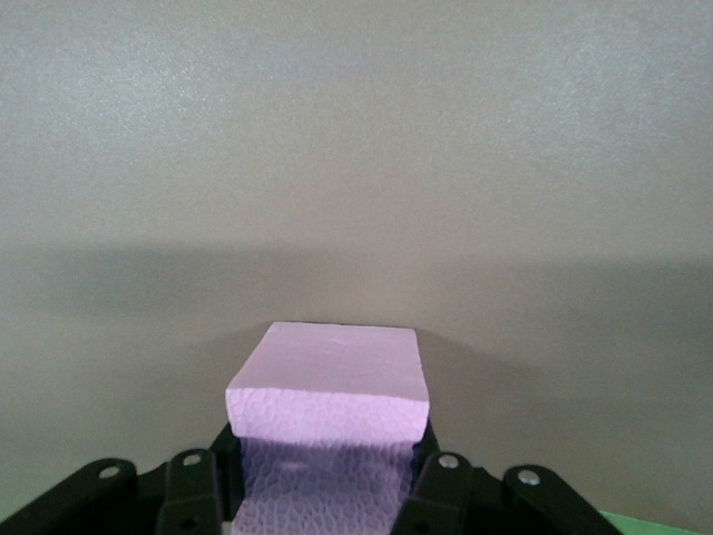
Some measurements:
[request] Looking at this photo, what's the depth of the spot at pixel (380, 515)? Reply in plain English.
[reply] Relative to the camera, the spot at pixel (380, 515) sits at a depth of 127 millimeters.
[request] Looking at this photo, what's the depth of the spot at pixel (657, 370)? Reply in plain English.
[reply] Relative to the camera, the spot at pixel (657, 370) sits at a depth of 176 millimeters.
[request] Looking at this photo, what's the depth of the spot at pixel (132, 251)? Reply in plain English.
[reply] Relative to the camera, the spot at pixel (132, 251) sits at a depth of 187 millimeters.
[request] Looking at this photo, what's the depth of the spot at pixel (467, 340)? Reply in plain English.
[reply] Relative to the camera, the spot at pixel (467, 340) sits at a depth of 181 millimeters.
[request] Looking at this photo, what's the depth of the spot at pixel (233, 490)? Reply in plain English.
[reply] Relative to the camera, the spot at pixel (233, 490) sits at a depth of 123 millimeters.
[request] Looking at this photo, what's the depth of the spot at pixel (592, 465)? Reply in plain English.
[reply] Relative to the camera, the spot at pixel (592, 465) sits at a depth of 187 millimeters.
[request] Given 100 millimeters, is the spot at pixel (127, 326) nearer the camera than that?
[reply] no
[request] Can you estimate how far the spot at pixel (592, 465) is from the spot at pixel (233, 490)? Reply in plain English.
[reply] The 3D distance between the spot at pixel (233, 490) and the spot at pixel (592, 465) comes to 153 millimeters.
